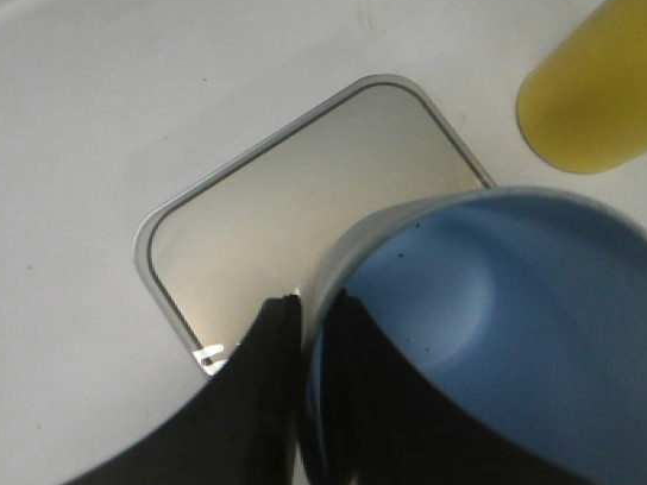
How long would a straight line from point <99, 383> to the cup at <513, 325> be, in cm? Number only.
18
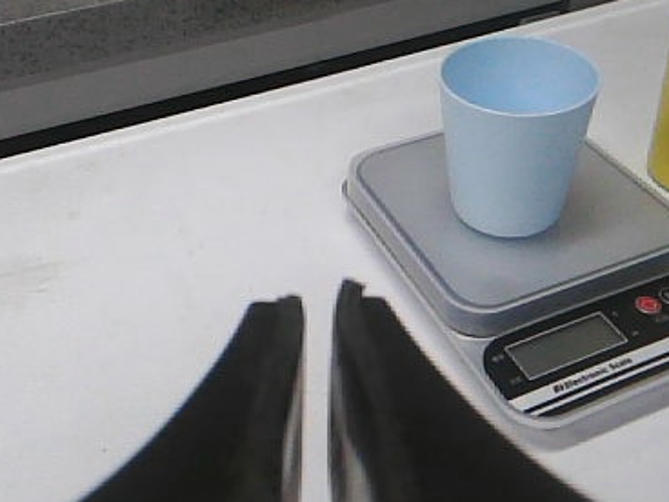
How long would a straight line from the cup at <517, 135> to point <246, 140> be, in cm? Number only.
25
